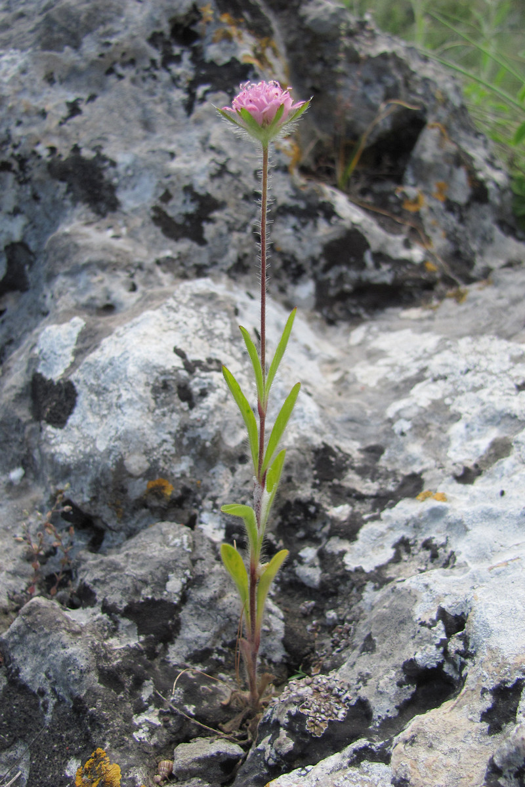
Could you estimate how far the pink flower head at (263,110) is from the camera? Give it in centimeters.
16.9

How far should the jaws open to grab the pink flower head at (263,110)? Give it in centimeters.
2.4

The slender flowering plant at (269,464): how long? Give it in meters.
0.187

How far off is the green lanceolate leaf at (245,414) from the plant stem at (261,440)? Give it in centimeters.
0.9

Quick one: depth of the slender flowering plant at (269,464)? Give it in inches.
7.6

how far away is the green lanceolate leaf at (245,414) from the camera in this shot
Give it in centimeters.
18.7

